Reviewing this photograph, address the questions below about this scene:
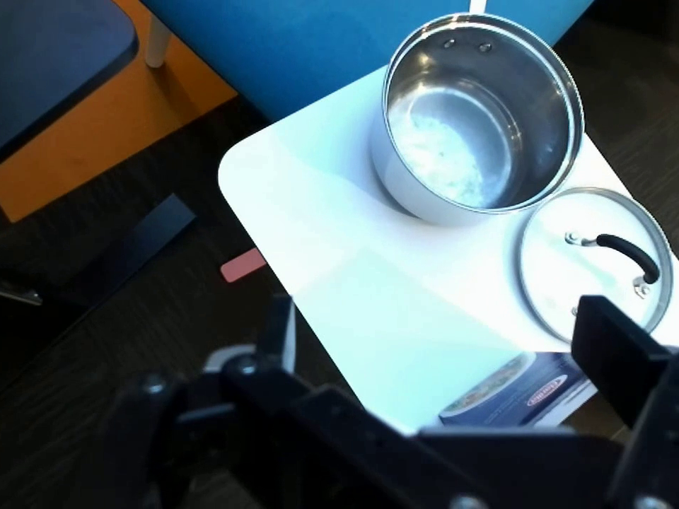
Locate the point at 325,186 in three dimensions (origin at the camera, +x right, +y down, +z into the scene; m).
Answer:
(-0.014, -0.066, 0.507)

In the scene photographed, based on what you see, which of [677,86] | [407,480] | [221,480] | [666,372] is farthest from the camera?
[677,86]

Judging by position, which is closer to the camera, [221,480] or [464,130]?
[464,130]

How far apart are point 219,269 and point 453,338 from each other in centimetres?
70.5

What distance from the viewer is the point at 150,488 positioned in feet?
0.266

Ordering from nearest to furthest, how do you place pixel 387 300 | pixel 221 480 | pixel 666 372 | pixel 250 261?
1. pixel 666 372
2. pixel 387 300
3. pixel 221 480
4. pixel 250 261

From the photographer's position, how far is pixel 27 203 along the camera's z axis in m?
1.058

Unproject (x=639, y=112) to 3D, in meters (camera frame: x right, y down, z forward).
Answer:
(0.780, -0.369, 1.360)

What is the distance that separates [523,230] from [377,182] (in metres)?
0.160

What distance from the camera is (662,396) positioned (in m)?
0.097

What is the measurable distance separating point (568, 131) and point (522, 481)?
1.440ft

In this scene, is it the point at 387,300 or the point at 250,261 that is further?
the point at 250,261

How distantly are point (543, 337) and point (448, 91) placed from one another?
268 mm

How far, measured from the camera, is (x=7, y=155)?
13.24 inches

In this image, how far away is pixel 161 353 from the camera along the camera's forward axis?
1.048 metres

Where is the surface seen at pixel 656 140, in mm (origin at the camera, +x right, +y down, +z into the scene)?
(823, -297, 1358)

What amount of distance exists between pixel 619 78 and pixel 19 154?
1.443 meters

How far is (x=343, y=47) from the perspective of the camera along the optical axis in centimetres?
74.1

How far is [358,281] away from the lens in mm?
498

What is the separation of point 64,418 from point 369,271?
804 millimetres

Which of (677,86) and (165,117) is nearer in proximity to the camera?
(165,117)

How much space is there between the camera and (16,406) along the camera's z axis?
38.82 inches

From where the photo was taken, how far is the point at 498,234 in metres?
0.535
